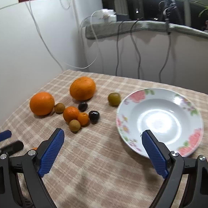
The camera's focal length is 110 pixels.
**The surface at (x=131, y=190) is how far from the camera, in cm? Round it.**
~12 cm.

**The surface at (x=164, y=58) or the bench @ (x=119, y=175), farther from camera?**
The surface at (x=164, y=58).

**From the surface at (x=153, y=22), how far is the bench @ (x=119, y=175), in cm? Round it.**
~51 cm.

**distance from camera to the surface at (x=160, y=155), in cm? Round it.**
~7 cm.

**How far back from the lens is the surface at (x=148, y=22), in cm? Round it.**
~33 cm.

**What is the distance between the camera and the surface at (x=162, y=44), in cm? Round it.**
~37 cm.

